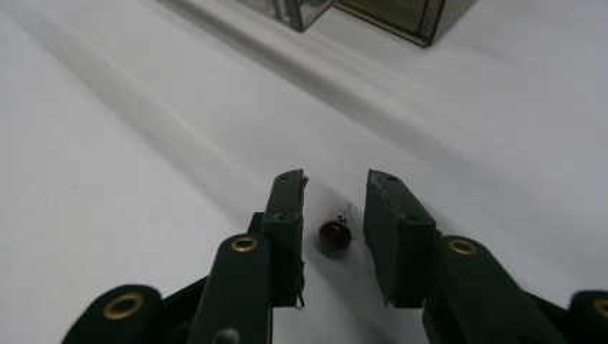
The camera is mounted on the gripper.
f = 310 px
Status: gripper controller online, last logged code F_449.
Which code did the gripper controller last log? The last logged code was F_449.
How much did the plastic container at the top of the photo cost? The photo can't tell me what the container cost.
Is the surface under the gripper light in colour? Yes, it is.
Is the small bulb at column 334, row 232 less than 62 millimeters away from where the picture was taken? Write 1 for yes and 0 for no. 0
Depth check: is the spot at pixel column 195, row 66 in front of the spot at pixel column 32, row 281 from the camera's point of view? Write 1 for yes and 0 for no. 0
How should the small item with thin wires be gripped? Gently, without bending its wires.
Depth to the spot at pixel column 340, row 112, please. 140 millimeters.
